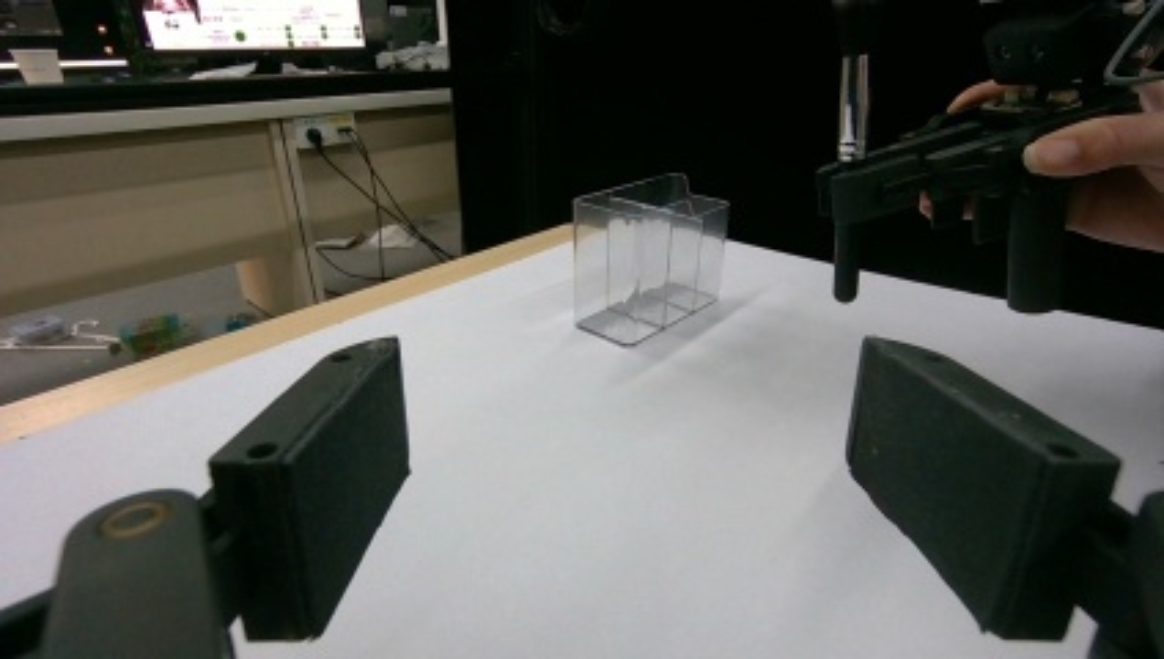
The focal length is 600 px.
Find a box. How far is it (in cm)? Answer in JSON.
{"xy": [649, 226], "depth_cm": 41.2}
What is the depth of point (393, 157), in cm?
172.5
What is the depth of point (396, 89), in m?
1.262
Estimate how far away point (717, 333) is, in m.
0.467
